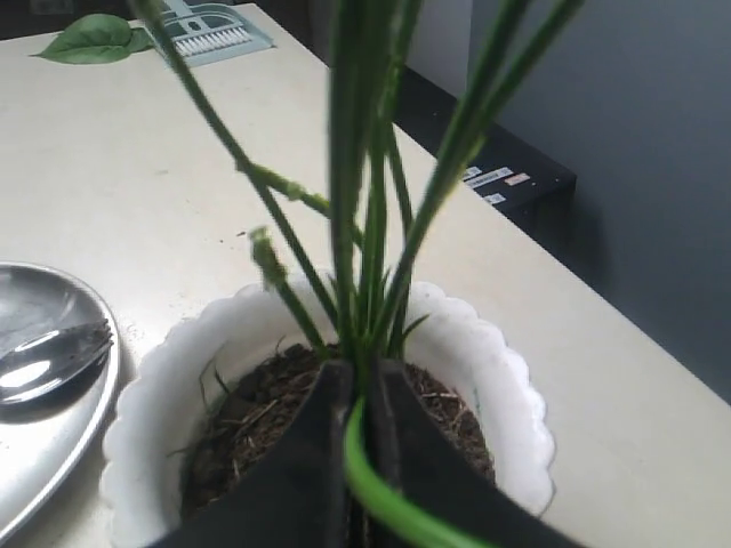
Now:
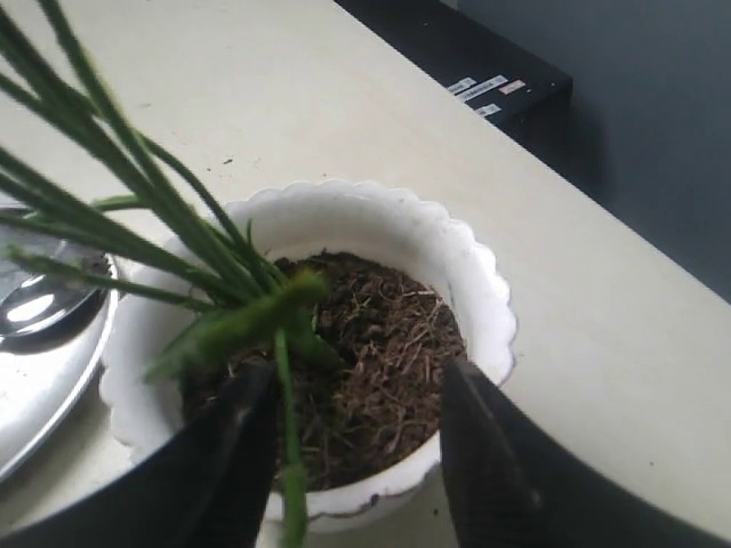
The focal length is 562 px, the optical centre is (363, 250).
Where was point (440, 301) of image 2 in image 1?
[464, 407]
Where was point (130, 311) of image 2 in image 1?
[138, 397]
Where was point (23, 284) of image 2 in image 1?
[18, 347]
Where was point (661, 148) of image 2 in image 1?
[663, 250]
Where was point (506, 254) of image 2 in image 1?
[522, 353]
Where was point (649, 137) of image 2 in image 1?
[651, 237]
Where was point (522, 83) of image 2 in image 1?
[527, 177]
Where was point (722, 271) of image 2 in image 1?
[723, 377]
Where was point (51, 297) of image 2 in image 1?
[48, 364]
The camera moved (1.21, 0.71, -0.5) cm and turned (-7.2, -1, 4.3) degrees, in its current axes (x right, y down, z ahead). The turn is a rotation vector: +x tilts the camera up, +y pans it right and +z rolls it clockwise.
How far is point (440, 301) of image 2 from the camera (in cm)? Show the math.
In image 1: (464, 407)
Lens distortion: small
Without the rotation = (464, 407) rotated by (7.2, 1, -4.3) degrees = (480, 325)
Shift in x = 480 - 440 = 40 px
Pixels from centre = 480 - 363 = 117 px
Depth = (focal length * move right - pixels from centre * move ahead) / shift = (562 * 1.21 - 117 * (-0.5)) / 40 = (680.02 - (-58.5)) / 40 = 738.52 / 40 = 18.5 cm
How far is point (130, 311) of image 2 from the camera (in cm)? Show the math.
In image 1: (138, 397)
Lens distortion: small
Without the rotation = (138, 397) rotated by (7.2, 1, -4.3) degrees = (164, 338)
Shift in x = 164 - 130 = 34 px
Pixels from centre = 164 - 363 = -199 px
Depth = (focal length * move right - pixels from centre * move ahead) / shift = (562 * 1.21 - (-199) * (-0.5)) / 34 = (680.02 - 99.5) / 34 = 580.52 / 34 = 17.1 cm
